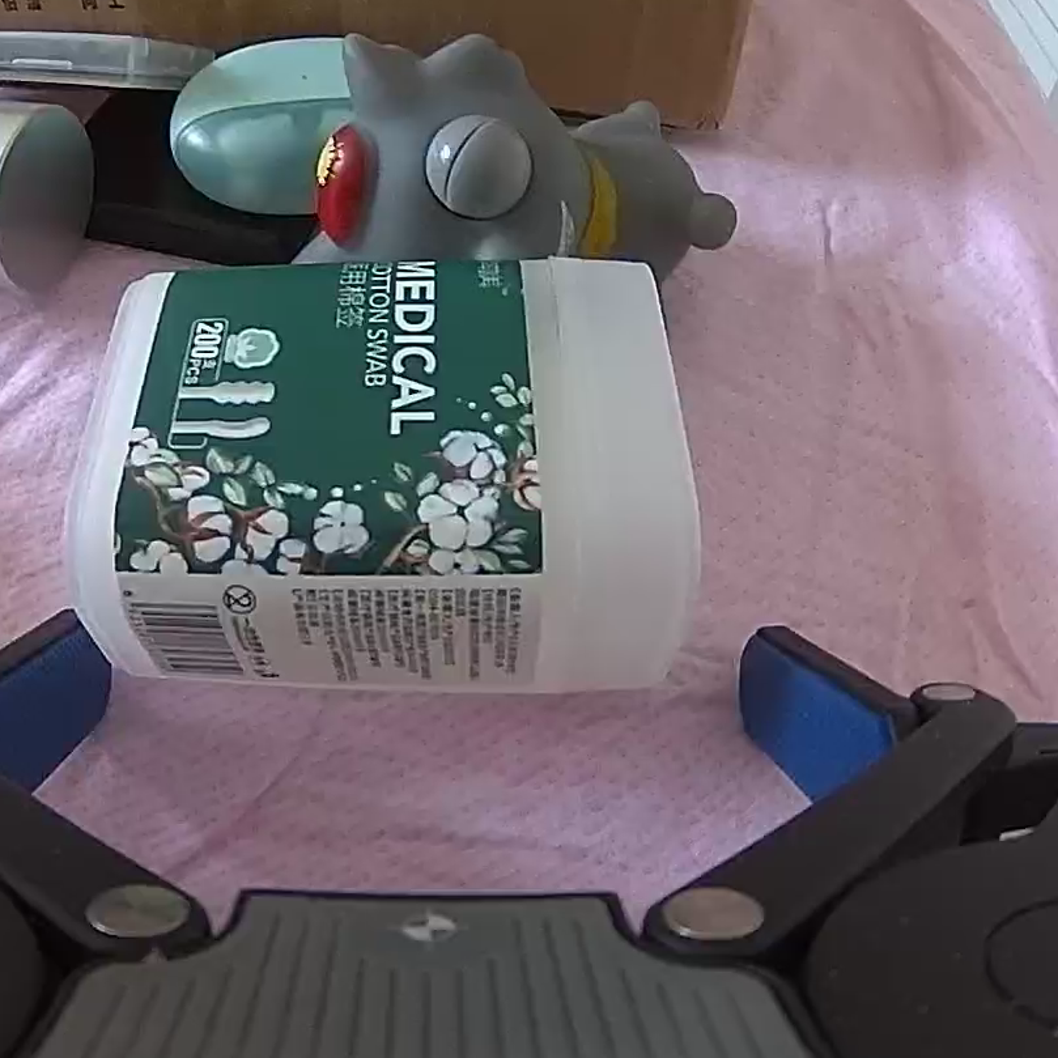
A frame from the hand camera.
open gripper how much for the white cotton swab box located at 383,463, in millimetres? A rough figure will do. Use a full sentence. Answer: For the white cotton swab box located at 383,463, the width is 84 mm.
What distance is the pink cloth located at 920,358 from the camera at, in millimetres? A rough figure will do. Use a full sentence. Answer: The pink cloth located at 920,358 appears at a camera distance of 198 mm.
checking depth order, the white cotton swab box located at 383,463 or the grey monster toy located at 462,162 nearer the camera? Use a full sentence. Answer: Of the white cotton swab box located at 383,463 and the grey monster toy located at 462,162, the lower depth value goes to the white cotton swab box.
